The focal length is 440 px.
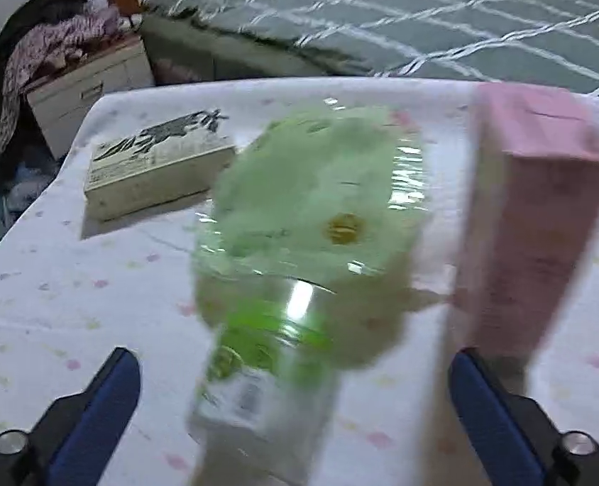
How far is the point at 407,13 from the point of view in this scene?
1222mm

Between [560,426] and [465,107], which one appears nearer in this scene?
[560,426]

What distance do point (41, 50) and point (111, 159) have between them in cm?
169.5

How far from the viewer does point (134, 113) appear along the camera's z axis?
1.342 ft

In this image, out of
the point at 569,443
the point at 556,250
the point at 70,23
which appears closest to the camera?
the point at 569,443

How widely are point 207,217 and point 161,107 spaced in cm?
20.0

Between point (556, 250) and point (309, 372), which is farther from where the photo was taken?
point (309, 372)

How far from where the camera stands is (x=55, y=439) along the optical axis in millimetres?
72

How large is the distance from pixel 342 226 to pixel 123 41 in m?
1.942

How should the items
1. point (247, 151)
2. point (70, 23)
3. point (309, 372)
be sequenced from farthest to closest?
point (70, 23) → point (247, 151) → point (309, 372)

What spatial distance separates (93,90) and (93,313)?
1.805 meters

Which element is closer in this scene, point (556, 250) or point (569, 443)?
point (569, 443)

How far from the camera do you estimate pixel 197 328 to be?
0.230 metres

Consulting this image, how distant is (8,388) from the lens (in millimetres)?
209

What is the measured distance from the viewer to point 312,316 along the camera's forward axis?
169mm

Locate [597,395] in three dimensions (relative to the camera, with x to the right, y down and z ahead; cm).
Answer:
(14.4, 7.4, 16.5)

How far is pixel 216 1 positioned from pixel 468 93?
1640mm

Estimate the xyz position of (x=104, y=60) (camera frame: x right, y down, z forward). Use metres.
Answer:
(-0.857, -0.804, 1.666)

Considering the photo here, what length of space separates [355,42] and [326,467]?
3.454ft

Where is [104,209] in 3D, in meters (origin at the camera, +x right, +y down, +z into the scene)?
(-0.146, -0.025, 0.303)

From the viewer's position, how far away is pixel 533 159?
0.344ft

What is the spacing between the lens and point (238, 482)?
0.167 metres

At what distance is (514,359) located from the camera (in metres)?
0.169
